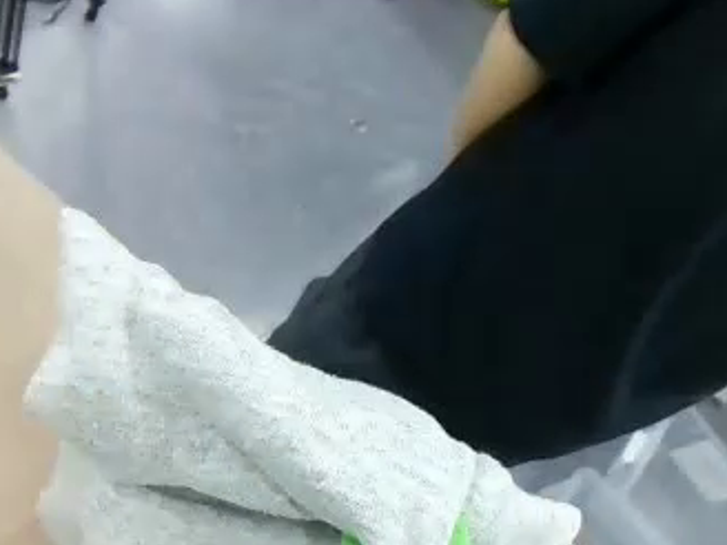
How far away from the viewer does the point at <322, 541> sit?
Looking through the camera, the point at <322, 541> is about 0.134 m away.
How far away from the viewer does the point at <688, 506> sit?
Looking through the camera, the point at <688, 506> is about 1.896 m away.
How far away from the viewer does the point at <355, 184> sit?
Looking through the camera, the point at <355, 184> is about 1.894 m away.
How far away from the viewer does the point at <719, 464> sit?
Looking through the camera, the point at <719, 464> is about 1.937 m away.
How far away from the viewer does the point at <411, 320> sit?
Looking through the camera, the point at <411, 320> is about 0.807 m away.
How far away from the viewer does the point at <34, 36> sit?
Looking through the camera, the point at <34, 36> is about 1.693 m away.
